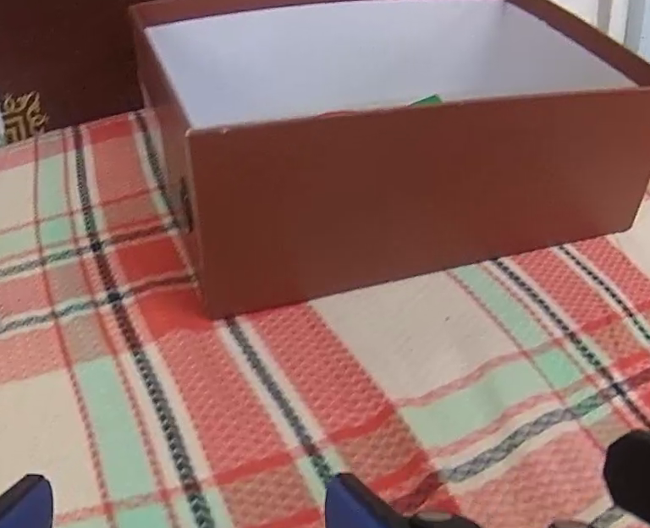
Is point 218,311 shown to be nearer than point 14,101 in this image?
Yes

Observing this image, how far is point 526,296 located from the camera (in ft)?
1.06

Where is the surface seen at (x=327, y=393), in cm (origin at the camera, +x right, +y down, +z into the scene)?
(0.2, 5.5, 26.6)

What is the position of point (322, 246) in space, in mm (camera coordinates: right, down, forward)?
(-1, -8, 292)

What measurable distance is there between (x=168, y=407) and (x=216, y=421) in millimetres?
23

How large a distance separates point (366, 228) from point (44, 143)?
0.929 feet

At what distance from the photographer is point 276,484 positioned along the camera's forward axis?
22.8cm

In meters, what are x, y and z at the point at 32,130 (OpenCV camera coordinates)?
(-0.232, -0.114, 0.467)

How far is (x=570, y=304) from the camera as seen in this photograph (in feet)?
1.05

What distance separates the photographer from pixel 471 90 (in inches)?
19.19

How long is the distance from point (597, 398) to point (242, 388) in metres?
0.16

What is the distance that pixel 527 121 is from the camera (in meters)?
0.28

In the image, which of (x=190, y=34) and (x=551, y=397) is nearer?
(x=551, y=397)

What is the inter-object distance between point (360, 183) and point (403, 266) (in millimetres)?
65

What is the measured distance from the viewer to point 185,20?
37.1cm

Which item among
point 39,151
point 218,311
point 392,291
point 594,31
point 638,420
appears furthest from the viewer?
point 39,151

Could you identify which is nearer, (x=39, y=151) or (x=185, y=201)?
(x=185, y=201)

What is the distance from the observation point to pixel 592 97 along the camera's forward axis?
0.950 feet

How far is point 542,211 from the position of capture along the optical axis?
1.097 feet

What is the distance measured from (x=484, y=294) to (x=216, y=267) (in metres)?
0.14

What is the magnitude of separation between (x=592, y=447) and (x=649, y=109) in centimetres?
18.8

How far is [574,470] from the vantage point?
0.23 metres

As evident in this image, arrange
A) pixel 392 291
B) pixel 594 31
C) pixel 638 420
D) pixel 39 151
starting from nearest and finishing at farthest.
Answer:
pixel 638 420
pixel 392 291
pixel 594 31
pixel 39 151
